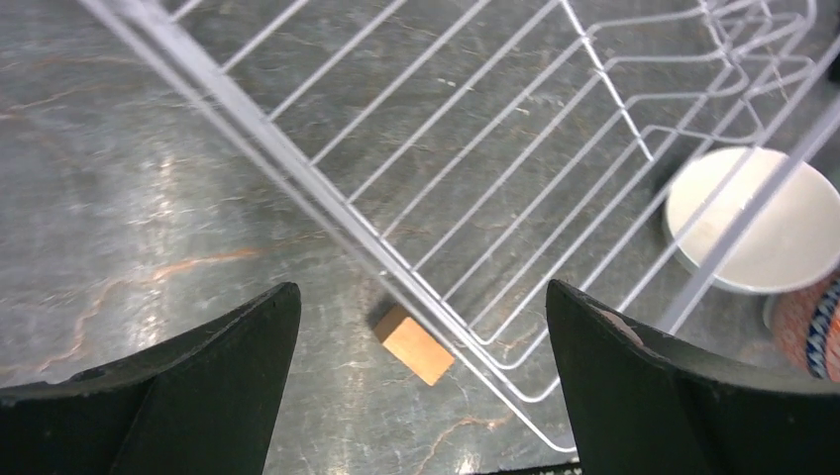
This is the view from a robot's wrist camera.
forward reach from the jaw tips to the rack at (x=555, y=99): 19.6 cm.
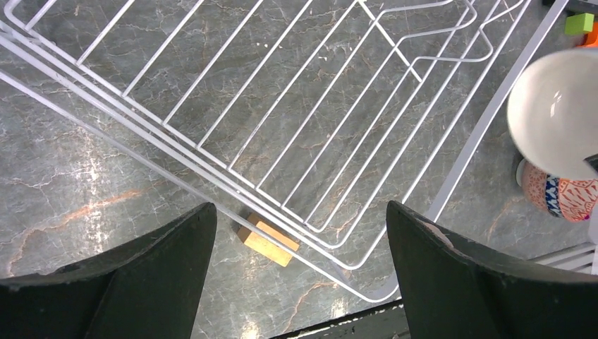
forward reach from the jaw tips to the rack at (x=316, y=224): 8.0 cm.
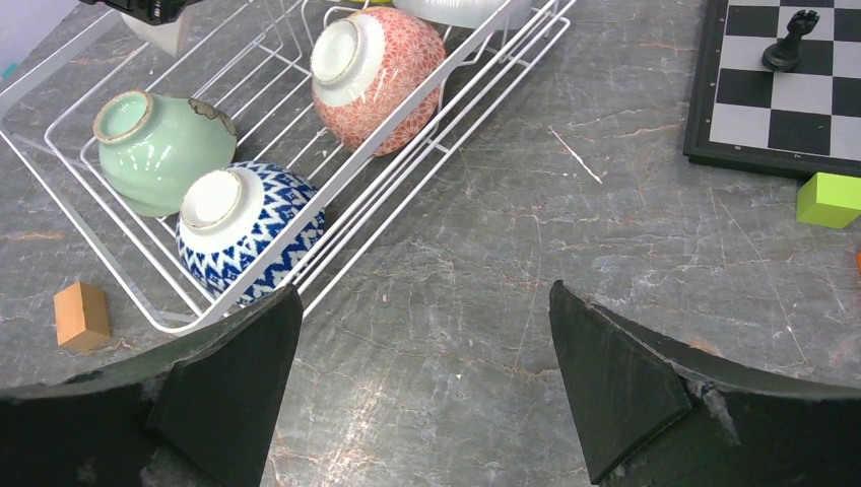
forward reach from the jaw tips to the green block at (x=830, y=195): 11.5 cm.
